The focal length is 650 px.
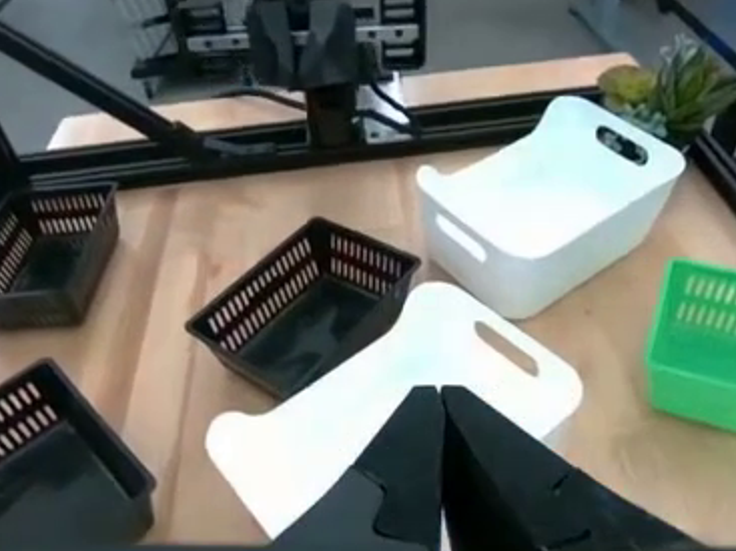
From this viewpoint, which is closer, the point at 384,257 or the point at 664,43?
the point at 384,257

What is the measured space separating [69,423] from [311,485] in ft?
0.65

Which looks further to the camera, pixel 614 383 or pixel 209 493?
pixel 614 383

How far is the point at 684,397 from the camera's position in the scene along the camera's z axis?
0.41 metres

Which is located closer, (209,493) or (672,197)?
(209,493)

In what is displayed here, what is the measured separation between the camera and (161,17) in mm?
2700

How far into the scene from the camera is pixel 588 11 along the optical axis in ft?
9.31

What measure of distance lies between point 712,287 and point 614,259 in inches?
3.62

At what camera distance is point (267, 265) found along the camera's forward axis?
20.42 inches

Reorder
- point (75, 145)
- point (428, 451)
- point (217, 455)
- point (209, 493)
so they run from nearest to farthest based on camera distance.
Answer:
point (428, 451) → point (217, 455) → point (209, 493) → point (75, 145)

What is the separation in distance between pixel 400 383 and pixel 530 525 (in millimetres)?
394

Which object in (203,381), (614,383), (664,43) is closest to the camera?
(614,383)

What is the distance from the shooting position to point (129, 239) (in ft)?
2.11

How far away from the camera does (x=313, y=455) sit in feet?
1.39

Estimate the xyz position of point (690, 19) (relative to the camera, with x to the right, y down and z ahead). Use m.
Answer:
(1.346, -1.069, 2.703)

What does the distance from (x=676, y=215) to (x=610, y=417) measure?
9.52 inches

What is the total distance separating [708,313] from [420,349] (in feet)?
0.72

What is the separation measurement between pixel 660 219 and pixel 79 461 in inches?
20.53

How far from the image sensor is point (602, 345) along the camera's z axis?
1.594 feet

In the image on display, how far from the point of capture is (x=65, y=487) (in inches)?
17.33

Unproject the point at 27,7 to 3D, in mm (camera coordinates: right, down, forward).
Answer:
(-1801, -1417, 3458)

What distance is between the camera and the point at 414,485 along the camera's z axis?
0.07 m

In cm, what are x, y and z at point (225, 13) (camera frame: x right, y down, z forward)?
(-10.7, -19.7, 49.2)
